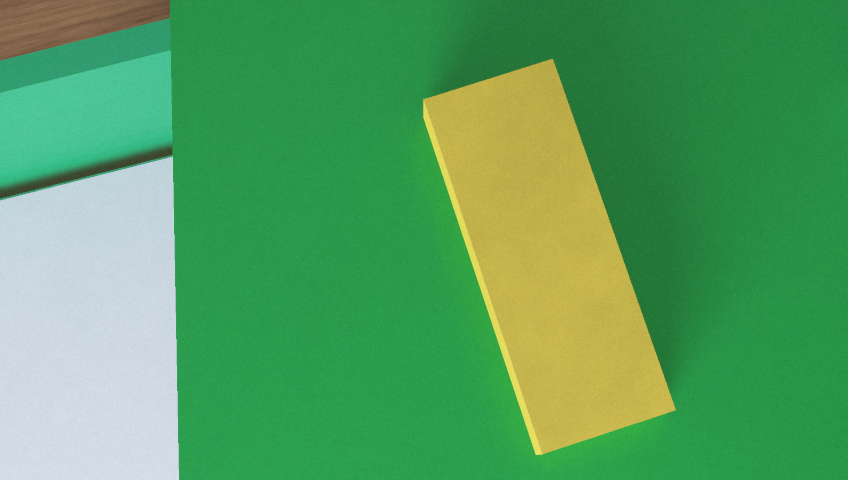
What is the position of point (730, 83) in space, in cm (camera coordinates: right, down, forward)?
(12.6, -6.5, 59.1)

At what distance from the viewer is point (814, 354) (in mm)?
574

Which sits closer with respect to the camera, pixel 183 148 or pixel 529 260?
pixel 529 260

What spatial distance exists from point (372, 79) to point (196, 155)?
0.079 m

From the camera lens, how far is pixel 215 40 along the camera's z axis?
0.593 m

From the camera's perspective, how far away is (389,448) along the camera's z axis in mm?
567

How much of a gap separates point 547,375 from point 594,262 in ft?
0.154

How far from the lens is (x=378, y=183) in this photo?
58.4 centimetres

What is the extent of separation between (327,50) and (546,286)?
0.137 meters

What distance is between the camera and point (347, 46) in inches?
23.35

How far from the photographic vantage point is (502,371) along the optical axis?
57.2 cm

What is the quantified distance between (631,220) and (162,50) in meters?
0.402

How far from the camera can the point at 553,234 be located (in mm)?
551

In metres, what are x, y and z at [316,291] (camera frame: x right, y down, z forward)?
(-0.043, 0.021, 0.577)

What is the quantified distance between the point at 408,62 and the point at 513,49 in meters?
0.044

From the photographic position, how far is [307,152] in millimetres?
586

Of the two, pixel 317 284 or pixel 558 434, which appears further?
pixel 317 284

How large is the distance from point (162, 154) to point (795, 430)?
2.188 ft

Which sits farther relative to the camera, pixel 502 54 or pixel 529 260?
pixel 502 54

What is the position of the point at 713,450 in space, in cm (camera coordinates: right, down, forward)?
(11.5, 8.3, 56.8)

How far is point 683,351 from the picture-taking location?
0.574 metres
